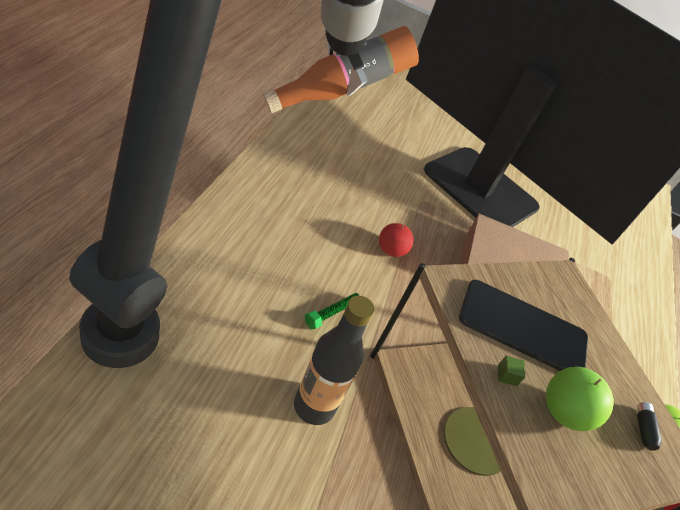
For the plug @ x=648, y=426 and the bolt @ x=325, y=314, whose distance to the camera is larger?
[1] the bolt [2] the plug
Answer:
1
Of the two, the phone @ x=524, y=326 and the bottle @ x=337, y=70, which one is farther back?
[1] the bottle [2] the phone
Answer:
1
Need depth of point x=601, y=213 from the camera.
[1] 106.4 cm [2] 59.9 cm
Answer:
1
How far into the scene is point x=614, y=239, counting from the camera?
[1] 106.3 cm [2] 224.2 cm
Answer:
1
Give me the depth of point x=496, y=491.
[1] 77.8 cm [2] 308.4 cm [3] 154.9 cm
Answer:
1
